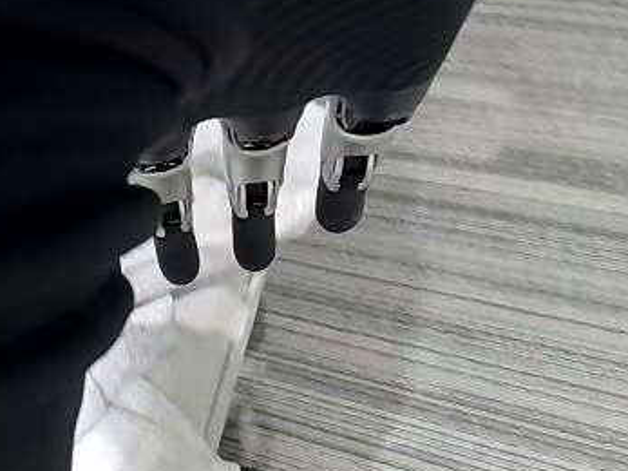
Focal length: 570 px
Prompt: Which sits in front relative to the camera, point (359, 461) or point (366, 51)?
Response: Point (366, 51)

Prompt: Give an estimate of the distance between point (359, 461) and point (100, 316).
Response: ~59.1 cm

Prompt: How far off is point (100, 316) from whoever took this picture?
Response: ~6.5 cm

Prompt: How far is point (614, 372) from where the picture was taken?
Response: ~66.7 cm

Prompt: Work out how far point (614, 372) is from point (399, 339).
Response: ~21.6 cm

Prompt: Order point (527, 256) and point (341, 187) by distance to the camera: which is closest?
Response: Point (341, 187)

